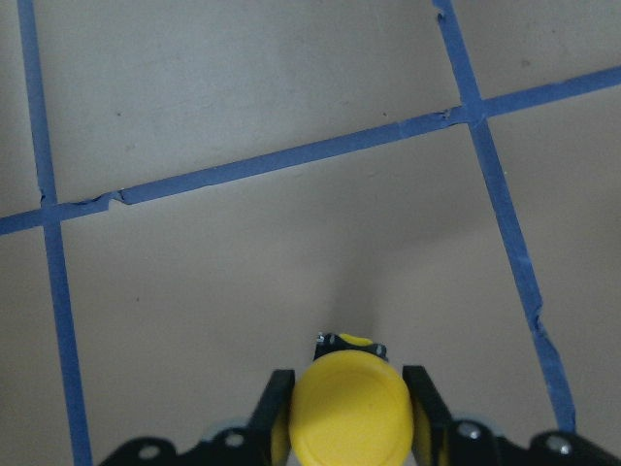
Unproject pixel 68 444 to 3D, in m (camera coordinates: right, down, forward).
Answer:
(-0.129, 0.112, 0.237)

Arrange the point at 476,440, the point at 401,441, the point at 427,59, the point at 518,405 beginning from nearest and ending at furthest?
the point at 476,440 < the point at 401,441 < the point at 518,405 < the point at 427,59

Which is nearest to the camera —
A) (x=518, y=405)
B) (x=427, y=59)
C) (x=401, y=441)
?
(x=401, y=441)

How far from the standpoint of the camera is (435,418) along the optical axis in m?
0.120

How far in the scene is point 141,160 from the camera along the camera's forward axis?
257mm

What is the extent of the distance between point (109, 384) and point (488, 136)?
240 mm

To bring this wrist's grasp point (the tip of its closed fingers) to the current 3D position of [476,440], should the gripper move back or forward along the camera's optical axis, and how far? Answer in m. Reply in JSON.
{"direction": "back", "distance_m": 0.052}

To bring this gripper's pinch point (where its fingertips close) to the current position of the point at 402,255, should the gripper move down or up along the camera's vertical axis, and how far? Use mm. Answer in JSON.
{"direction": "up", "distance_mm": 46}

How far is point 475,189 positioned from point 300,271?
0.331ft

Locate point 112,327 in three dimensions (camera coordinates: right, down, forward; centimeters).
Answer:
(-10.8, 5.1, 24.4)

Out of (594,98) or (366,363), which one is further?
(594,98)

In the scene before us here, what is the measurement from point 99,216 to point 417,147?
0.181 metres

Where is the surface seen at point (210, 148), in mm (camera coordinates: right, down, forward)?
(-58, -48, 254)

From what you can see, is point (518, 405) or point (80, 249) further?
point (80, 249)

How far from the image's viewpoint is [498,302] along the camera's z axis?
8.87 inches

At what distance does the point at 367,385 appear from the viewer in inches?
5.59

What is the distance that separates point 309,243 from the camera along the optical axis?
240mm

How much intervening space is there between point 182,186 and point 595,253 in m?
0.218

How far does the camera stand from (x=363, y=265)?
0.235m

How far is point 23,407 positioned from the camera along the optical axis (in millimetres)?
243

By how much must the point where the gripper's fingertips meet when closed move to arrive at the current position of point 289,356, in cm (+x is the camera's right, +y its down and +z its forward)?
(-2.3, 0.6, 7.2)

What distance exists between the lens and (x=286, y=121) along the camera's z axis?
0.825 ft

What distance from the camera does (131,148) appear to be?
0.850ft

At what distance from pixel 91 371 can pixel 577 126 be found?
28.7cm

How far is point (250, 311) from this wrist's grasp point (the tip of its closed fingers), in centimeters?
9.1

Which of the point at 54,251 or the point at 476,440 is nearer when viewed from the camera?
the point at 476,440

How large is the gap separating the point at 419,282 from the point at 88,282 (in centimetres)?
17.9
